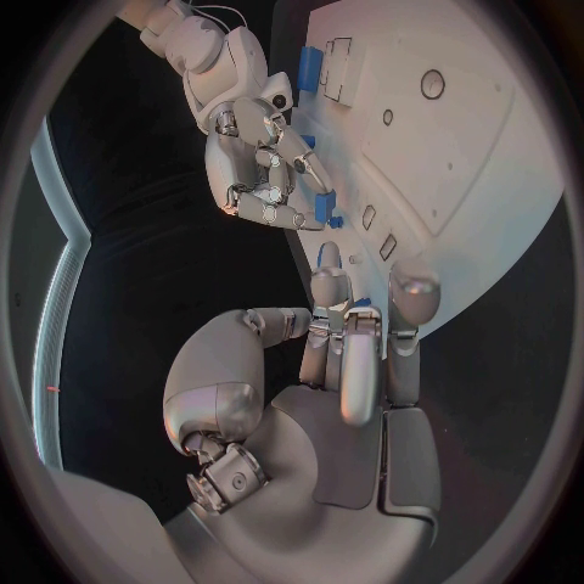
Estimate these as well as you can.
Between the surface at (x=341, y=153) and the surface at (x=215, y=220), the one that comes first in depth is the surface at (x=341, y=153).
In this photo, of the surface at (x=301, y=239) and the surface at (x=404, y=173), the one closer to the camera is the surface at (x=404, y=173).
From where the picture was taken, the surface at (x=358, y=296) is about 8.2 in away.
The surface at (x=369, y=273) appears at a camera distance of 7.1 in.
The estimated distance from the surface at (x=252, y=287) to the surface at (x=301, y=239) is 18.8 in.
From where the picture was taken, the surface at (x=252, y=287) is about 31.3 in away.
